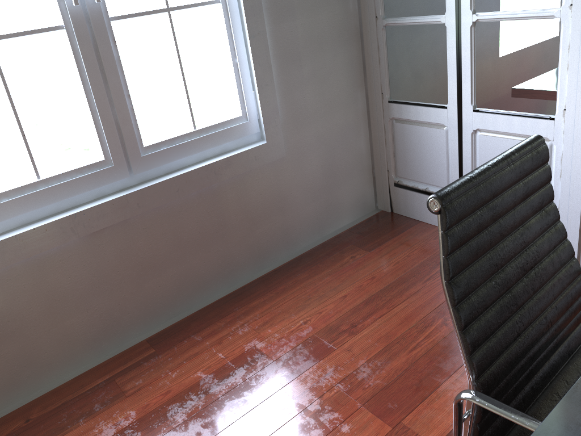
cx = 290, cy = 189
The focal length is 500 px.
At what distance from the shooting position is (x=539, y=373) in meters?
1.19

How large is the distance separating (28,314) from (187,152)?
0.98 meters

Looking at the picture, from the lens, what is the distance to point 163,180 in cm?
232

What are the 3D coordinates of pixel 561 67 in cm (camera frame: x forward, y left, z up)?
(210, -114, 51)

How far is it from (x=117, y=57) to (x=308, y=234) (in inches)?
57.2

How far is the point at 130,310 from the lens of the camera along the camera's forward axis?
2.35 meters

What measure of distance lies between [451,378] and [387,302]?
1.76ft

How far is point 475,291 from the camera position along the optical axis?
3.38ft

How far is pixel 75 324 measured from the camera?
2203mm

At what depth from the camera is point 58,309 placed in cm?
214

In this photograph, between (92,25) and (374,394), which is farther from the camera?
(92,25)

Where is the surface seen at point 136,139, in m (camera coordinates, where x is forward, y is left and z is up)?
(2.27, 0.69, 0.23)

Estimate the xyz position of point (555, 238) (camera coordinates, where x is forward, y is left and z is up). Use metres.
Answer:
(1.21, -0.64, -0.12)

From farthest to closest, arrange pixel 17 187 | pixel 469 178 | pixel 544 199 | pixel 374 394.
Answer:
pixel 17 187 > pixel 374 394 > pixel 544 199 > pixel 469 178

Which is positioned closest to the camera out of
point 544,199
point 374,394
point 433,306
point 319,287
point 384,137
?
point 544,199

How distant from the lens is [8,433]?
1939 millimetres

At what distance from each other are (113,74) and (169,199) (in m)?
0.61

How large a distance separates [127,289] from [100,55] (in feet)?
3.44

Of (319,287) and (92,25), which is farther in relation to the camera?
(319,287)

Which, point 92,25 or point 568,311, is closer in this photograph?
point 568,311

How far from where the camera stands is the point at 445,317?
2.19m

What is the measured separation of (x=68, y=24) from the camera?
78.9 inches

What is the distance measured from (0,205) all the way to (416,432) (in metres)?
1.76
